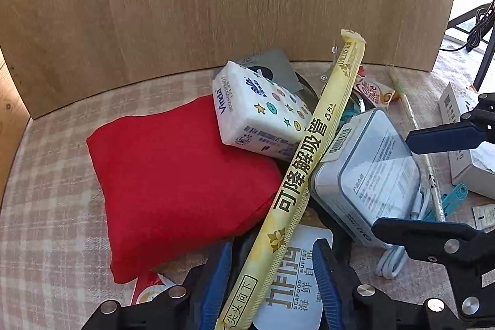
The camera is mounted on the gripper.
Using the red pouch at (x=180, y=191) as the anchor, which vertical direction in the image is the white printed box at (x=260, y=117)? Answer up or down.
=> Up
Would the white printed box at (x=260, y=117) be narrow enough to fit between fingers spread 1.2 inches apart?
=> No
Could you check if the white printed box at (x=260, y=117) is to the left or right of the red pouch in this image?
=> Right
